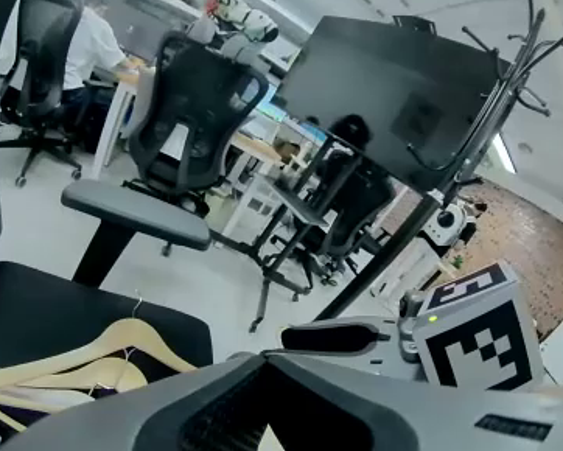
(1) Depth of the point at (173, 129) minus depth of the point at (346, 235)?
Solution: Estimated -27.0 inches.
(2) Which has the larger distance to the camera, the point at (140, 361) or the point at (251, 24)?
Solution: The point at (251, 24), by depth.
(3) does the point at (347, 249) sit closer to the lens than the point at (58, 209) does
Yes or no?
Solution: no
